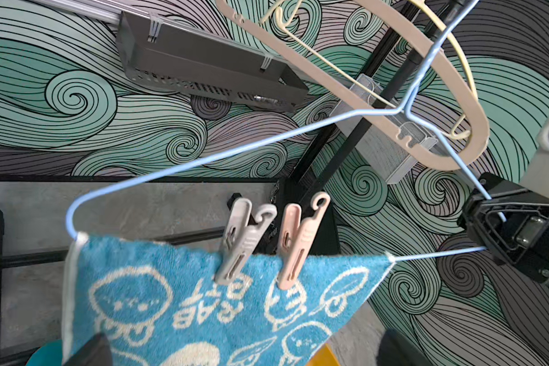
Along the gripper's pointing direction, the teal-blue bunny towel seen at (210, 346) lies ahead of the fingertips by 4.1 in.
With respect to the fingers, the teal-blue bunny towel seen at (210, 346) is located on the left.
